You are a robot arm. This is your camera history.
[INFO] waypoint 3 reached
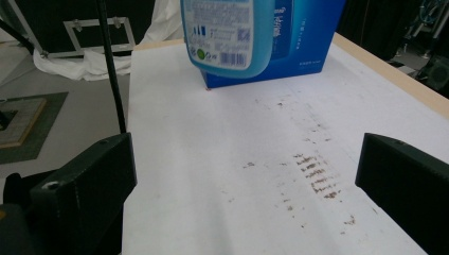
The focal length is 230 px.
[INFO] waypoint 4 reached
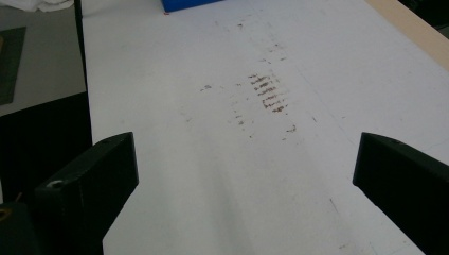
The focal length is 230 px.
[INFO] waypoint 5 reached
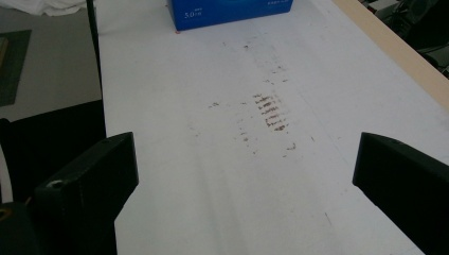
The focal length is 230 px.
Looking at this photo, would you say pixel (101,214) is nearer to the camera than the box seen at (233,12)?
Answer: yes
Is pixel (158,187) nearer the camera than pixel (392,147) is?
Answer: no
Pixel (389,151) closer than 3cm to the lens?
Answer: no
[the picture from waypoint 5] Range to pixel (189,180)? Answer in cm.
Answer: 29.3
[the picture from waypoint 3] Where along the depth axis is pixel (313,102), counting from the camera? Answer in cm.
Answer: 40.7
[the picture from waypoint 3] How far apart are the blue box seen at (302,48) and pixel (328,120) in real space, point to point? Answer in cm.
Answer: 15.1
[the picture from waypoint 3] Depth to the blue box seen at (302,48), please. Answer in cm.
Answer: 43.1
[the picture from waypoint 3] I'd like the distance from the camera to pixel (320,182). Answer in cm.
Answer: 28.7
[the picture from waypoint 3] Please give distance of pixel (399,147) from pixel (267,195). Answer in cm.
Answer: 20.9
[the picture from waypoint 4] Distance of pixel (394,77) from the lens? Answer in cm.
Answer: 33.3
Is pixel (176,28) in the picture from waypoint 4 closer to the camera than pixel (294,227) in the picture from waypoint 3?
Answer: no
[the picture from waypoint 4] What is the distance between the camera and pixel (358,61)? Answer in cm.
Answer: 35.0
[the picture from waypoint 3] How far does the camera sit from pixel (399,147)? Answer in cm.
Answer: 7.9
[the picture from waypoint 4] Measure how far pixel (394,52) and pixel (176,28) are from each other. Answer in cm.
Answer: 35.5
